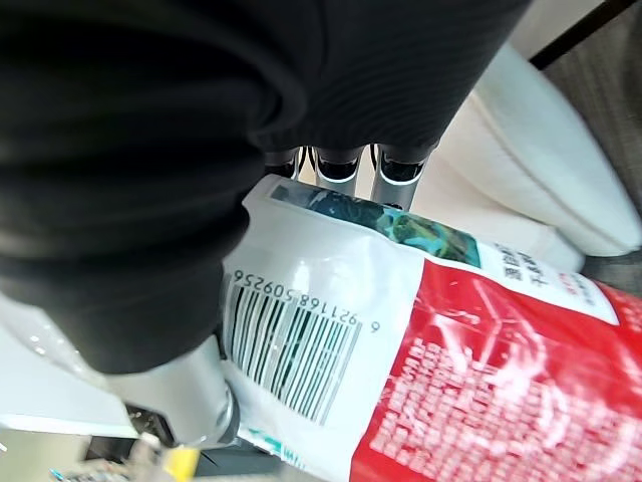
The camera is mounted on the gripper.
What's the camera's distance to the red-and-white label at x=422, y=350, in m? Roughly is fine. 0.08m
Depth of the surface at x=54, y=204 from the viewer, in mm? 43mm
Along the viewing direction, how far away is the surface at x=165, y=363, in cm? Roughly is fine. 6cm
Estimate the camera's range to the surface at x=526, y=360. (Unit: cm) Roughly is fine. 8cm
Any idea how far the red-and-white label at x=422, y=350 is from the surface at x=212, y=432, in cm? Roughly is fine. 6cm
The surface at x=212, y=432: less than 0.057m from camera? no
